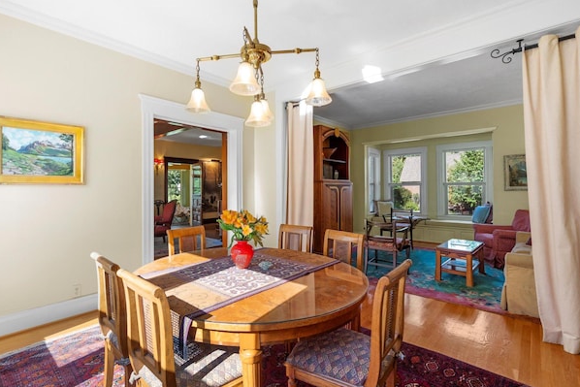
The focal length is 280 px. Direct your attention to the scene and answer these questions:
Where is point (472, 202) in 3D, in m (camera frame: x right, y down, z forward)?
(3.94, 0.19, 6.21)

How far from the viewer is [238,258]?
5.93ft

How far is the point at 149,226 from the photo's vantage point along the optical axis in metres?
3.21

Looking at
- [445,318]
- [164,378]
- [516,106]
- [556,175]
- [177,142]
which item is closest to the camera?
[164,378]

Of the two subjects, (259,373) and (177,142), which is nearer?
(259,373)

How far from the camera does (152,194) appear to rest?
10.6 ft

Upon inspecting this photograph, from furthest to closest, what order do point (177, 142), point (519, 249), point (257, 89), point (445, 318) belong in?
point (177, 142)
point (519, 249)
point (445, 318)
point (257, 89)

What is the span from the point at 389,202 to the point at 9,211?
18.9 ft

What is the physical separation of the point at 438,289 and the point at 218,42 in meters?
3.81

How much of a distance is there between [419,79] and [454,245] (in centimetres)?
235

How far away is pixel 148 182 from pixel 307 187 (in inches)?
80.4

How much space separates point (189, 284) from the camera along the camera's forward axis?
5.11 feet

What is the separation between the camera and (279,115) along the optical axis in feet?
13.4

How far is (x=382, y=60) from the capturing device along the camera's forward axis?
3.12 meters

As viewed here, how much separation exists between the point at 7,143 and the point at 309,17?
9.10 ft

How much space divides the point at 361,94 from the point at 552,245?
3.10 meters

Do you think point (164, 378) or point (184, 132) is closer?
point (164, 378)

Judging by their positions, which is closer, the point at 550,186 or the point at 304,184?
the point at 550,186

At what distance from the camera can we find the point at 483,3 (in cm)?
237

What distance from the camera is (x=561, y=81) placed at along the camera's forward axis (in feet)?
7.33

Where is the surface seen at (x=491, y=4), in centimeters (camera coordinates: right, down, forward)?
(168, -158, 239)

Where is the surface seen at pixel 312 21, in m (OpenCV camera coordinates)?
(0.21, -1.57, 2.58)

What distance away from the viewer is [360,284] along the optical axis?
158 cm
